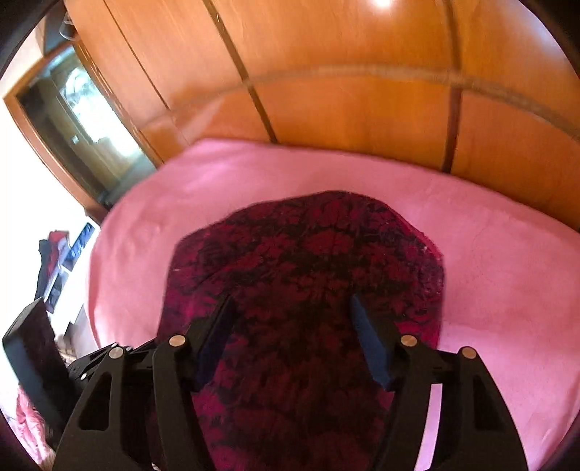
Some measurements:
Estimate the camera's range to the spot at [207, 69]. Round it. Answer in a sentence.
It's 34 cm away.
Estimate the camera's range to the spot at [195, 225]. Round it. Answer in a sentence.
It's 40 cm away.
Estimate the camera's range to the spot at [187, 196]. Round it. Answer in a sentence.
It's 46 cm away.
